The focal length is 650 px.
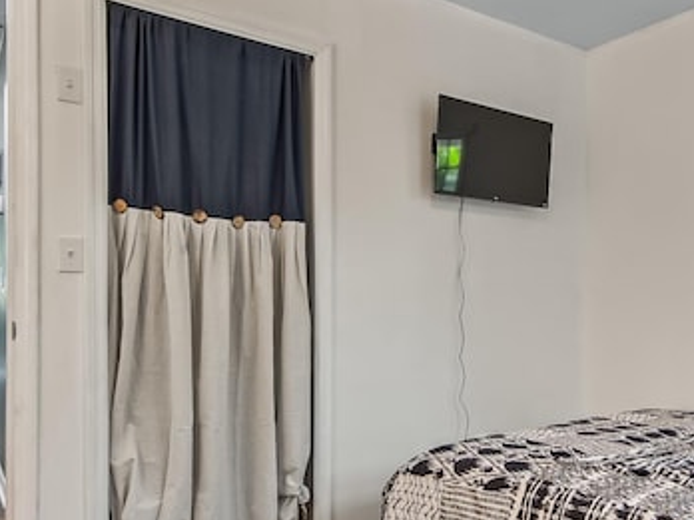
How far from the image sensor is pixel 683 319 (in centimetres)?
328

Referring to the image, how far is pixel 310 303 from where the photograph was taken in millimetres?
2719

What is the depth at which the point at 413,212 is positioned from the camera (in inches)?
120

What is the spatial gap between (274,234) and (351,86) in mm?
757

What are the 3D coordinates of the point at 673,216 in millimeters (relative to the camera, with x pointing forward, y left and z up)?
(3355, -1705, 227)

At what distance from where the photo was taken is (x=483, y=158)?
319cm

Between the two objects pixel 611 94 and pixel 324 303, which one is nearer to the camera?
pixel 324 303

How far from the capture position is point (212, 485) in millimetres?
2375

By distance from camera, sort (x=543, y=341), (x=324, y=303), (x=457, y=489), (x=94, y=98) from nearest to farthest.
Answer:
(x=457, y=489) < (x=94, y=98) < (x=324, y=303) < (x=543, y=341)

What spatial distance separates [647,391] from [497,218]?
1.23 meters

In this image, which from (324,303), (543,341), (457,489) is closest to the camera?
(457,489)

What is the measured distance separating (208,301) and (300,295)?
15.3 inches

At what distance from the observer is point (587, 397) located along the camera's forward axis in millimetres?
3699

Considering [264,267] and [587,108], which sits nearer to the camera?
[264,267]

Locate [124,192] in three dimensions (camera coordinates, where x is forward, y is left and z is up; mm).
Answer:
(2353, 794, 240)

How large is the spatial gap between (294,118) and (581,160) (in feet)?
6.25

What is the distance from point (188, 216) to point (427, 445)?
1535 millimetres

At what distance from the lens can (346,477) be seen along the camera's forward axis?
2.77m

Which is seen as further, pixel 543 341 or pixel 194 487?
pixel 543 341

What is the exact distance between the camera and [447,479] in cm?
196

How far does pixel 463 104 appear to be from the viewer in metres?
3.13

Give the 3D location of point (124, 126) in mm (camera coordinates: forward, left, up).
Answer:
(2360, 793, 475)

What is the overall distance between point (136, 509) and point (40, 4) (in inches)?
68.2
